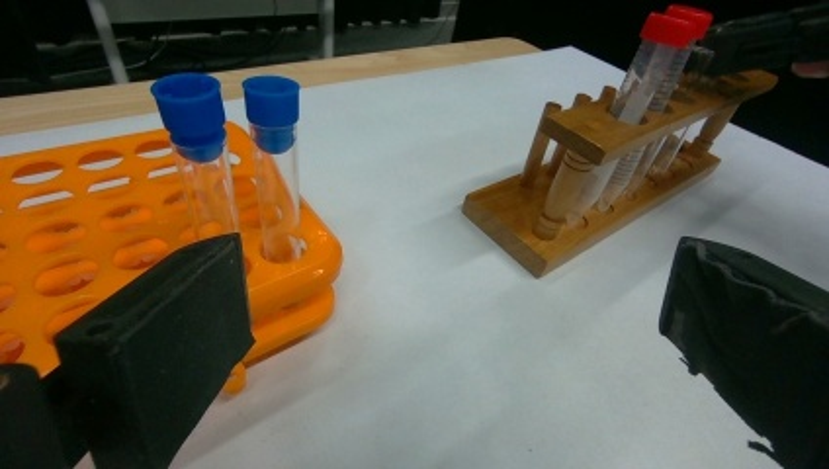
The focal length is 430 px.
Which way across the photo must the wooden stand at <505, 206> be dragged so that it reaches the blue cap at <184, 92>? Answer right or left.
left
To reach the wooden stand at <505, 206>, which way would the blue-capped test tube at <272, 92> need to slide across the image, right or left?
right
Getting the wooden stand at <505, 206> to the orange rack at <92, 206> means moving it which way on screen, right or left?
left
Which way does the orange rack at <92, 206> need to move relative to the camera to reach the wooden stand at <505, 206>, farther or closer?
farther
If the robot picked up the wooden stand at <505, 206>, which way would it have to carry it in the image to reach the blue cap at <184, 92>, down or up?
up
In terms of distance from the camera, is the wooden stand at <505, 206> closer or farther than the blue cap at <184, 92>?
farther
